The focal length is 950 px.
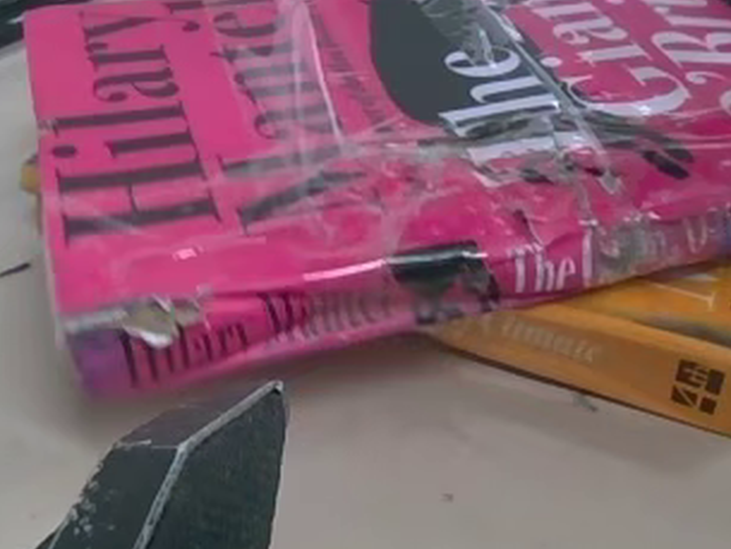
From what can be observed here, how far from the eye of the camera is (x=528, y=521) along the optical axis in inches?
8.16

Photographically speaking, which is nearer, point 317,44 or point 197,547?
point 197,547

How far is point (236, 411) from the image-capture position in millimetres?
88

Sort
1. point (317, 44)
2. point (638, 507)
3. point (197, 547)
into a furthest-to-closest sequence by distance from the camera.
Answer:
point (317, 44), point (638, 507), point (197, 547)

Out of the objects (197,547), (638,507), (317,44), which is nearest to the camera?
(197,547)

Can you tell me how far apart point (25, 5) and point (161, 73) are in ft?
0.530

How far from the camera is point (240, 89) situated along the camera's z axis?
287mm

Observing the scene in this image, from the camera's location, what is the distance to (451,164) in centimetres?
24.9

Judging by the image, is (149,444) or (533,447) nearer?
(149,444)

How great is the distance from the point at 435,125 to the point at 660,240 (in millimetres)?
70

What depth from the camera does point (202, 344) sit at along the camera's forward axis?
0.716ft

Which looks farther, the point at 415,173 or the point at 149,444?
the point at 415,173

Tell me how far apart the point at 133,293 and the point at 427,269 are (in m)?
0.066

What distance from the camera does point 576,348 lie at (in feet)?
0.793

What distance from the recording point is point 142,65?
300 mm

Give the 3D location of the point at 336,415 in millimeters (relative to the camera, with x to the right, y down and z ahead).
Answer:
(-7, 36, 238)

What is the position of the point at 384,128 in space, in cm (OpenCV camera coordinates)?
(0.6, -4.0, 26.6)

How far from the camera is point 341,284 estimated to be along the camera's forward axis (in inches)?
8.63

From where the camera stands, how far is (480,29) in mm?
316

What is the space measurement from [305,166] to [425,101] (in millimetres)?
46

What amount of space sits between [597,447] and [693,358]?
33 mm

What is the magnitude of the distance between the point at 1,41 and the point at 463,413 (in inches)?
11.07

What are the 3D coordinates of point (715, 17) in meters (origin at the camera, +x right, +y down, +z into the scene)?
(0.119, -0.088, 0.319)
